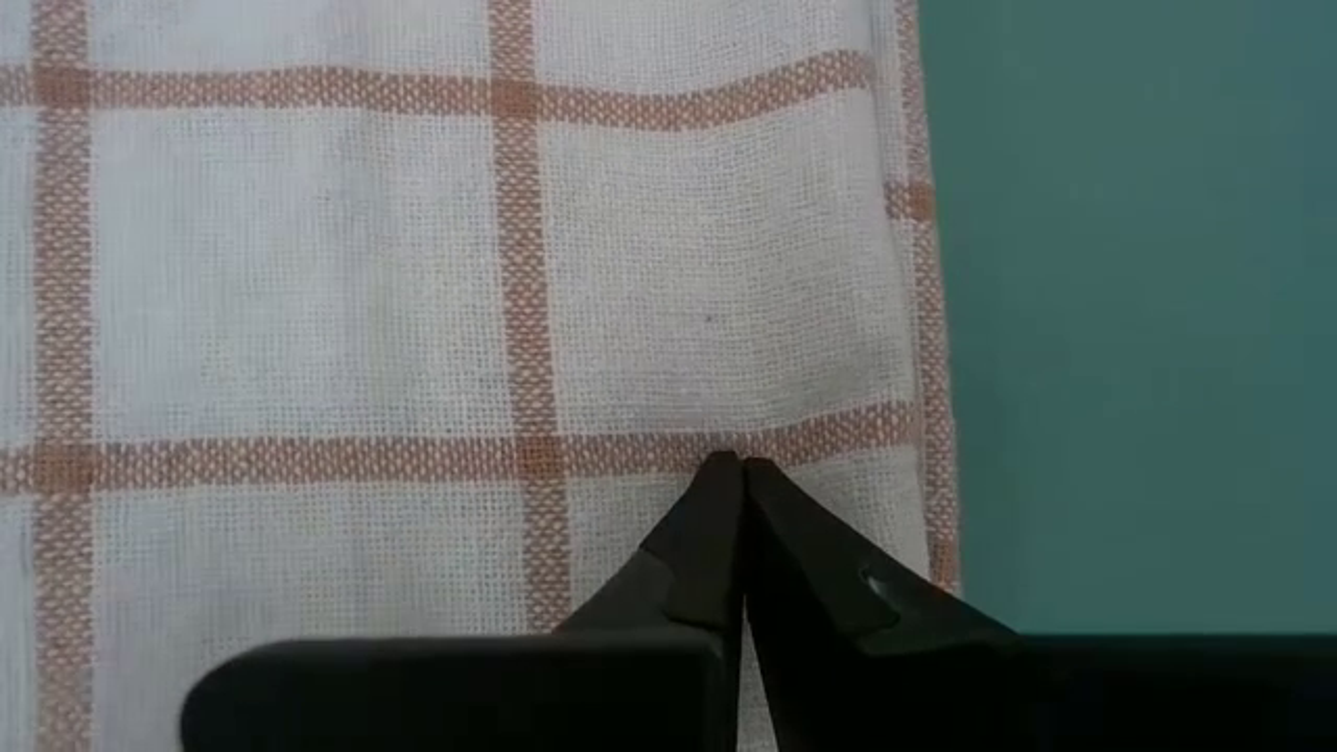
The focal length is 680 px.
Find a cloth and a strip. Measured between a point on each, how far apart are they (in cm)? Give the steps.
Cloth: at (452, 257), depth ≈ 11.3 cm
Strip: at (832, 72), depth ≈ 12.0 cm
Offset in the image plane ≈ 7.4 cm
Depth offset = 12.0 − 11.3 = 0.7 cm
Distance = √(offset in the image plane² + depth offset²) = √(7.4² + 0.7²) = 7.4 cm
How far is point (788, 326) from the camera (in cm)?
11.7
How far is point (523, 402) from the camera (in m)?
0.112
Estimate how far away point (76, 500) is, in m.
0.103
